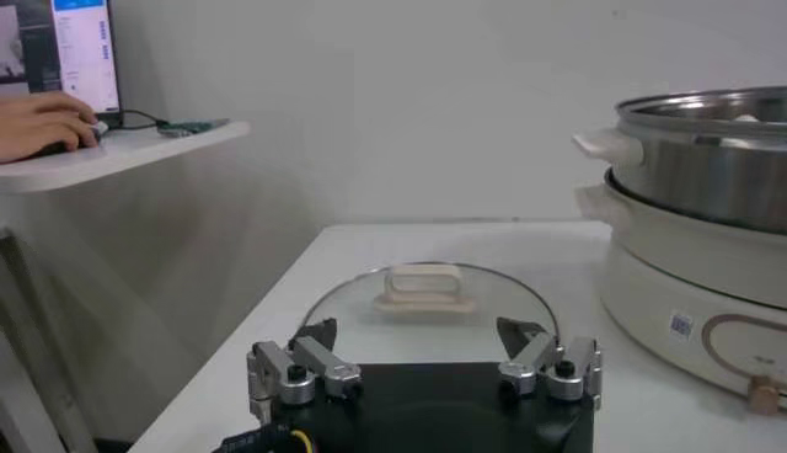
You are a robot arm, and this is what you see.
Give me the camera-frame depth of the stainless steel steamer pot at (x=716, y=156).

Approx. 0.282m

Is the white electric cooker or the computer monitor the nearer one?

The white electric cooker

